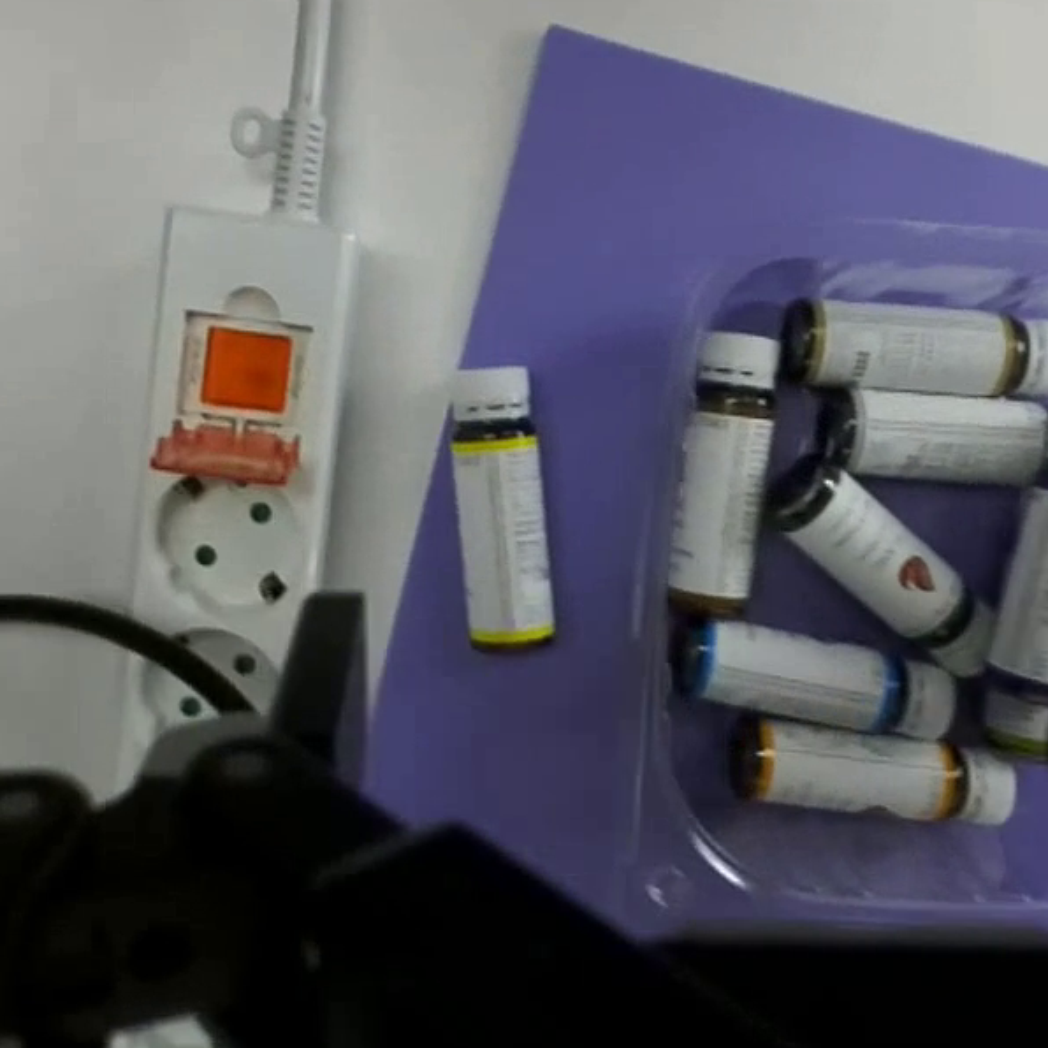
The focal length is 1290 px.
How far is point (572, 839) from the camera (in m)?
0.39
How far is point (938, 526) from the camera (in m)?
0.38
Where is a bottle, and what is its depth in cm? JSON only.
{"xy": [732, 421], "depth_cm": 35.1}
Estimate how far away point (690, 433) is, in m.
0.36
